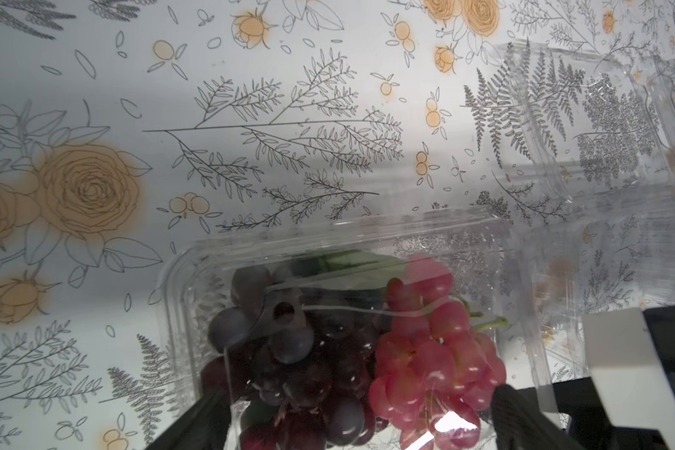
1. In which lateral direction, left or right, does the empty container at (613, 117) sit relative to the gripper?
right
2. Based on the wrist camera, what up or down move of the end effector aligns it with the empty container at (613, 117)? (in metres)
0.058 metres up
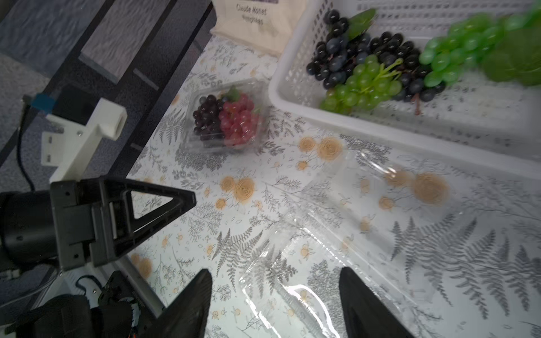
3. In which lateral direction, left or right, does the bright green grapes at (466, 43) sit relative to the gripper?
right
4. Based on the wrist camera, what up or down move of the end effector aligns it with the bright green grapes at (466, 43)? (in metres)
0.115 metres up
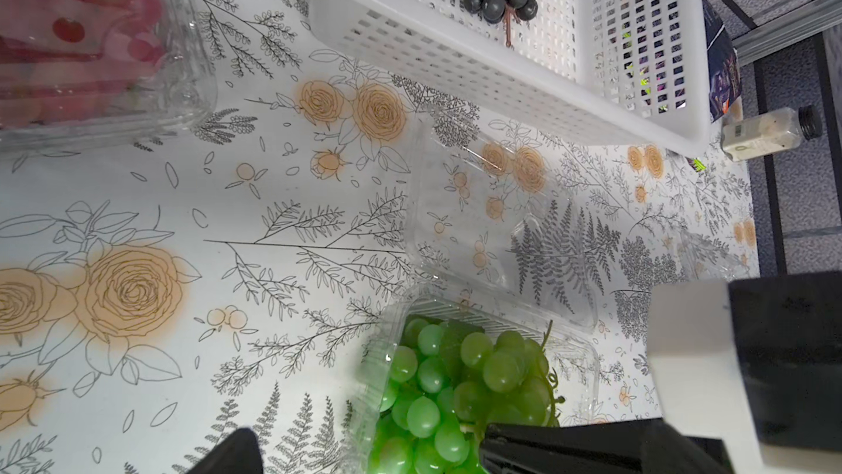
5. In which lateral direction, left or right, does the red grapes at (18, 22) sit relative to the gripper?
left
6. Based on the wrist camera, what up or down move of the end effector aligns it with the red grapes at (18, 22)? (in metres)
0.083 metres up
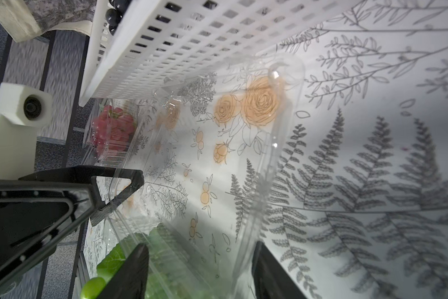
7. In which lateral direction, left or right, does the empty clamshell at (247, 138) sit relative to the gripper?
right
8. Based on the wrist camera, what up or down move of the end effector aligns it with the empty clamshell at (247, 138)? (in metres)
0.021 metres up
